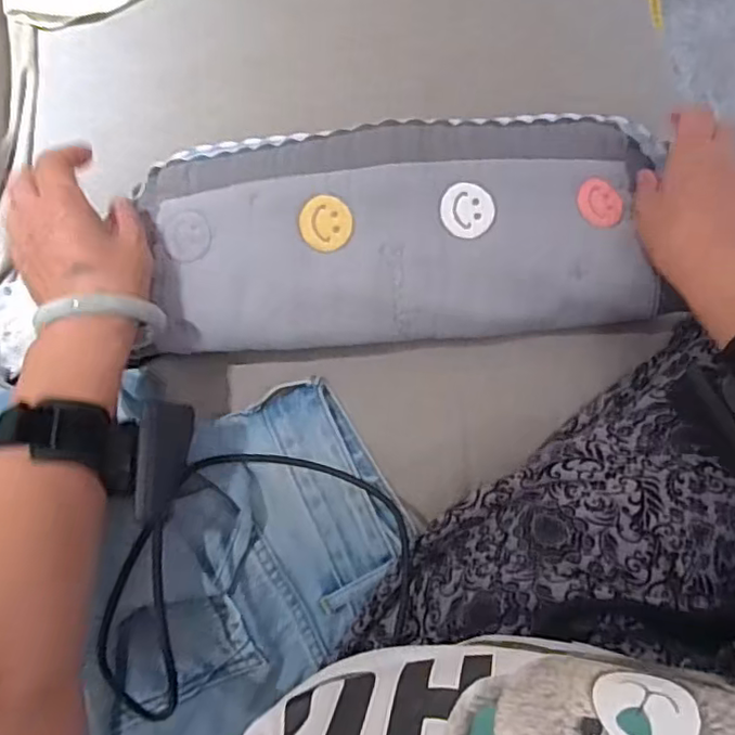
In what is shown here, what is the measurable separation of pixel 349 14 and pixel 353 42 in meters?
0.022

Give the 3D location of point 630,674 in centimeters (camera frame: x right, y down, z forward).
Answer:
(8.6, 10.0, 19.9)

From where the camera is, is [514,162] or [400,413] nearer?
[514,162]

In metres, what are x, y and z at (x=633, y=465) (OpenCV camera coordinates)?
(0.164, 0.060, 0.377)

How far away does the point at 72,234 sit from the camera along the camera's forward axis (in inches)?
15.55

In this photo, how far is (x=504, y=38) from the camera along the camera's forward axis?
46.9 centimetres

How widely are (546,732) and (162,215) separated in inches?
15.46

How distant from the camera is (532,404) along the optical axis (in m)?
0.457

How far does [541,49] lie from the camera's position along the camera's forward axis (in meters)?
0.468

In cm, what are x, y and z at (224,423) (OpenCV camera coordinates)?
(-9.7, 3.9, 46.0)

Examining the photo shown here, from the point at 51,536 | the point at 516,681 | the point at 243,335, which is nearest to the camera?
the point at 516,681

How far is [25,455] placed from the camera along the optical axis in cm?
34.1

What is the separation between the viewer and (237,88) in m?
0.497

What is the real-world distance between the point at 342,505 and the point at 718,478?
0.243 meters

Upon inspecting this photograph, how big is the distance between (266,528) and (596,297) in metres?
0.272

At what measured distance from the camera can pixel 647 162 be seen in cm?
42.9

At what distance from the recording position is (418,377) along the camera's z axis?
461 mm

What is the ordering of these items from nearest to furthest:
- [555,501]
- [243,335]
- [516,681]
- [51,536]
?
1. [516,681]
2. [51,536]
3. [555,501]
4. [243,335]

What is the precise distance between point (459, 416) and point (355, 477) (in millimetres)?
85

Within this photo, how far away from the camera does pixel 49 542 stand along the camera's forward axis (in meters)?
0.333

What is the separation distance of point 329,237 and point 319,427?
12.9 centimetres

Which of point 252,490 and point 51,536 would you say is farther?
point 252,490

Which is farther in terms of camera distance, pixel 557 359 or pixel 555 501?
pixel 557 359
